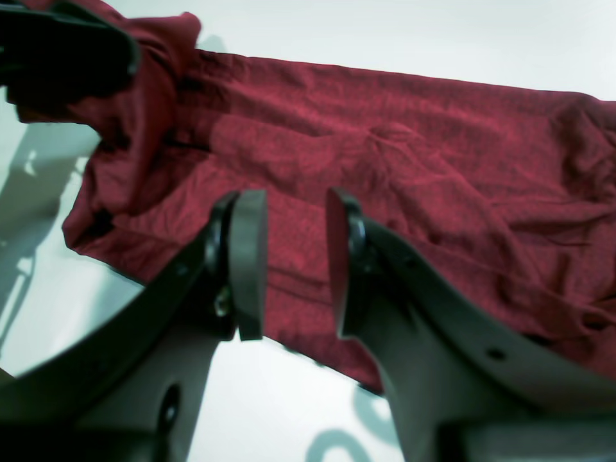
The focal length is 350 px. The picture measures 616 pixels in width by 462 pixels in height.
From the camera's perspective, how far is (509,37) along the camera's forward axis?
0.875 feet

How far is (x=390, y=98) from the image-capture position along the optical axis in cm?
26.6

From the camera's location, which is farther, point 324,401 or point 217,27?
point 217,27

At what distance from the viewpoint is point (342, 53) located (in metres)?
0.287

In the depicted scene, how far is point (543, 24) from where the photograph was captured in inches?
10.46

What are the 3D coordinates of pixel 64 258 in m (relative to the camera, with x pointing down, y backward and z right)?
(0.023, -0.282, -0.202)

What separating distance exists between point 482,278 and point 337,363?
4.01 inches

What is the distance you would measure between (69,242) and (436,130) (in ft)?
0.974

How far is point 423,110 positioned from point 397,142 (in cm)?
3.5

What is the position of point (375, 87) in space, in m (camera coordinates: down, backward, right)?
(-0.109, -0.270, 0.051)

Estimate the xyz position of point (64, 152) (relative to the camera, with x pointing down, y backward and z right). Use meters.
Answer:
(-0.072, -0.312, -0.224)

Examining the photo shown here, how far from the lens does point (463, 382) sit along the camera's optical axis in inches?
2.19

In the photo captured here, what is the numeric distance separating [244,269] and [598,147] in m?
0.237

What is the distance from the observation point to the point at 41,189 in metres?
0.305

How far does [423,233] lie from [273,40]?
21.1cm

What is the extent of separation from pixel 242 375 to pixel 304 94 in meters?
0.214

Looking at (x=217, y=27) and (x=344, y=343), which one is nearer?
(x=344, y=343)

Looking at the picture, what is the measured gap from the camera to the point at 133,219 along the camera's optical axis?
10.80 inches

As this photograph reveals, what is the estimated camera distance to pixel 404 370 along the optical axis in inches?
2.93

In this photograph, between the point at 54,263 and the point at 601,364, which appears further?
the point at 54,263

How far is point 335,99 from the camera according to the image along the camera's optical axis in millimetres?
275
